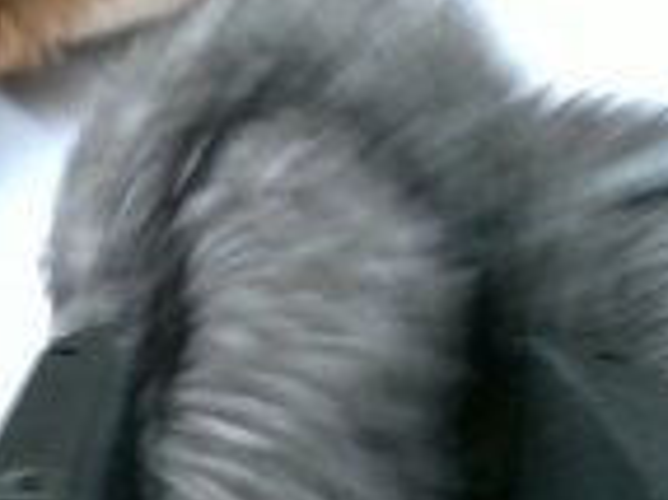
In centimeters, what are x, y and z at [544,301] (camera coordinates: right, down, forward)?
(2.0, 0.5, 9.8)

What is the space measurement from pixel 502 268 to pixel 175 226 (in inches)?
1.22

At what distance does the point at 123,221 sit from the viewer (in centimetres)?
9.3

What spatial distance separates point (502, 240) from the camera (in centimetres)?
9.8

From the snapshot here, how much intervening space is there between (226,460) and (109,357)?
17 millimetres

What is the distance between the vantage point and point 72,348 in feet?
0.301

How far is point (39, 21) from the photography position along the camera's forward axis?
6.92 inches

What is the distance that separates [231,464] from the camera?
8.0 centimetres

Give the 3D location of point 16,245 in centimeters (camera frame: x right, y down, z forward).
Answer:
(-5.9, -0.1, 18.4)

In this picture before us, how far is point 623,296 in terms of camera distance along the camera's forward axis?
105mm

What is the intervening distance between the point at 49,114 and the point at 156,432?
0.423 feet

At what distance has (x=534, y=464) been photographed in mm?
92

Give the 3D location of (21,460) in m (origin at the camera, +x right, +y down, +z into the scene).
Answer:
(-0.024, 0.016, 0.075)

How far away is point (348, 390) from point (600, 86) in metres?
0.111

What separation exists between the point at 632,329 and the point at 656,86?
8.4 cm

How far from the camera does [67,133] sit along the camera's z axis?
0.648ft

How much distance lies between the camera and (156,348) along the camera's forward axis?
9.2cm
